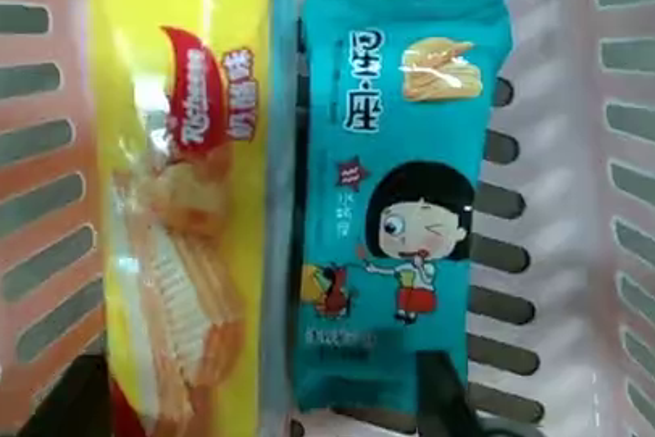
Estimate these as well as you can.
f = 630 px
- Someone says the teal packet at (405, 208) is nearer to the camera than the yellow packet at (187, 224). Are they right?
- No
- Taking x as the pixel column, increasing rightward, which object would argmax over x return: the teal packet at (405, 208) or the yellow packet at (187, 224)?
- The teal packet
- If the picture were mirrored horizontally, on which side of the teal packet at (405, 208) would the yellow packet at (187, 224) show up, right or left?
- Right
- Suppose a depth sensor's output is colored so far things are bright and near things are dark. Which of the teal packet at (405, 208) or the yellow packet at (187, 224) shows up darker?
- The yellow packet
